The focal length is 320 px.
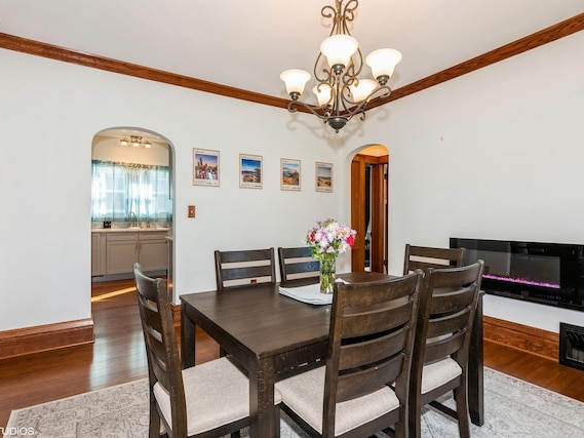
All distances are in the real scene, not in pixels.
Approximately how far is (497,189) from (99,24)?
149 inches

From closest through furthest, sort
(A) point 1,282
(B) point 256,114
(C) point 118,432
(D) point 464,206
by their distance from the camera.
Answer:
(C) point 118,432, (A) point 1,282, (D) point 464,206, (B) point 256,114

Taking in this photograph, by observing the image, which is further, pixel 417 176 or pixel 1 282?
pixel 417 176

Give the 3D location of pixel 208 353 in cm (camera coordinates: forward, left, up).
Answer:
(283, 74, -119)

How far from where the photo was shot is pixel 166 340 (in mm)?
1166

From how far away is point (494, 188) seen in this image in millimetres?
3175

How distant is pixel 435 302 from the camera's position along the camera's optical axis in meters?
1.46

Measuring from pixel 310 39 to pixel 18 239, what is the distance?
3095 mm

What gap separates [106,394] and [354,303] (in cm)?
201

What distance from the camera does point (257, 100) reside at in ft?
13.2

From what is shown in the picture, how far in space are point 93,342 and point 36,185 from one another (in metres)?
1.56

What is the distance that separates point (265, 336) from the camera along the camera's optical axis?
131 cm

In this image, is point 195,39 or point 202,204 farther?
point 202,204

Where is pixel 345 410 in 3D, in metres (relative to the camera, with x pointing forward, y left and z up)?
(1.26, -0.21, -0.75)

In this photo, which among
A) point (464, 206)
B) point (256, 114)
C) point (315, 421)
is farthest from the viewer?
point (256, 114)

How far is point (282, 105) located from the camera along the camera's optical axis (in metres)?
4.22

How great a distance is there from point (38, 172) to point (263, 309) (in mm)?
2582

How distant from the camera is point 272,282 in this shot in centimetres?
239

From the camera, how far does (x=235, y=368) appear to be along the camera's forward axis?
5.13ft

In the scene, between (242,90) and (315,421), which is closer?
(315,421)

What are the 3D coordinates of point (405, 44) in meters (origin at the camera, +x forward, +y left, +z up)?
(2.90, -1.01, 1.55)

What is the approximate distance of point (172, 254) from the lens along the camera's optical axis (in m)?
3.62

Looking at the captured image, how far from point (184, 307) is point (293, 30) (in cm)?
229
